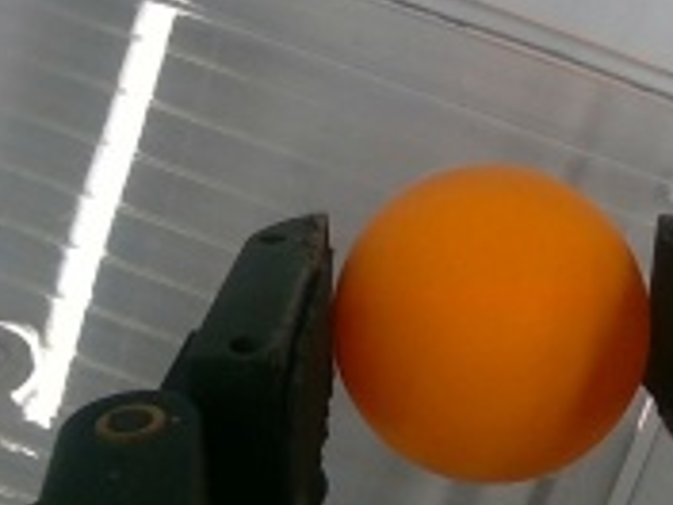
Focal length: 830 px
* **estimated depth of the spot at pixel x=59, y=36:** 16.5cm.
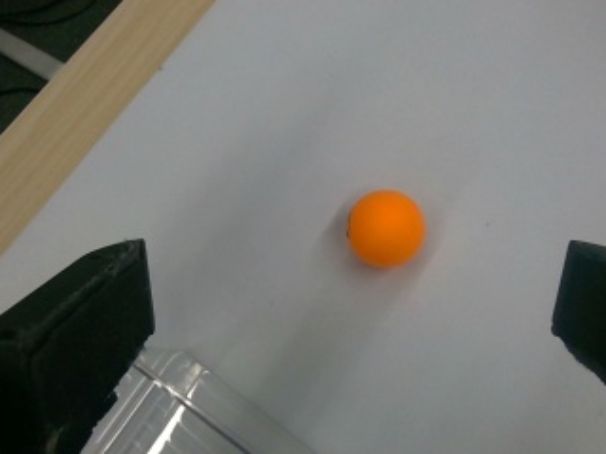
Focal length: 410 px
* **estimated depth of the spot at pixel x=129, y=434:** 22.0cm.
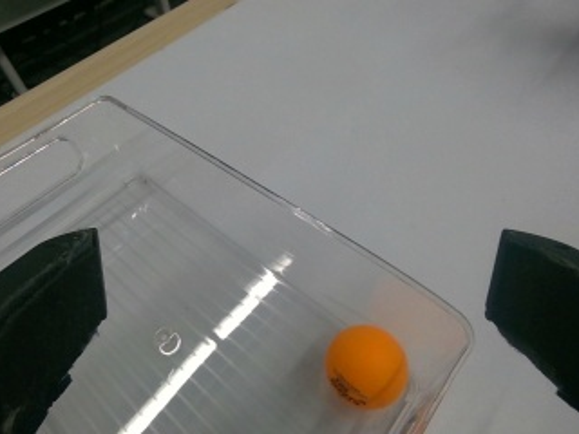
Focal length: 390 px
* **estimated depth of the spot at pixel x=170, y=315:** 24.3cm.
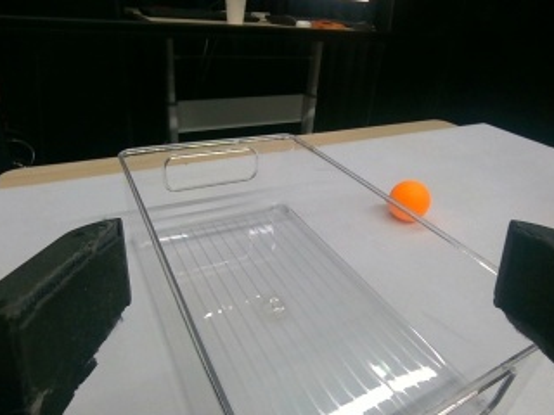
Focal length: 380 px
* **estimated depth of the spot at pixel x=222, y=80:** 185.2cm.
